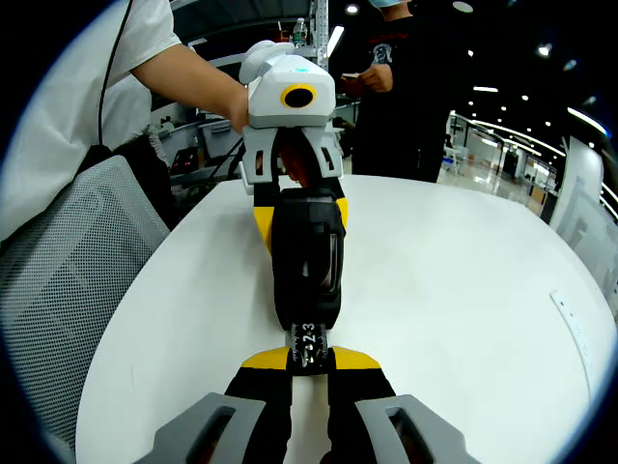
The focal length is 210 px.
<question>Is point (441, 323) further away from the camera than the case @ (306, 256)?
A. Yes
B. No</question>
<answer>A</answer>
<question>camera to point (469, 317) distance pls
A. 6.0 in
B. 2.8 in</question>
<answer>A</answer>
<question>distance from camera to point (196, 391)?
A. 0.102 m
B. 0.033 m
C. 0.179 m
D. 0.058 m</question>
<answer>A</answer>
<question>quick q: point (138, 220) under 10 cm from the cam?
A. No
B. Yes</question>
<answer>A</answer>
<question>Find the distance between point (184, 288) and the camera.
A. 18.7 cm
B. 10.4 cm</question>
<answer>A</answer>
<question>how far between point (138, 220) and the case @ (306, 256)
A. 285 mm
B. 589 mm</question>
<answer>A</answer>
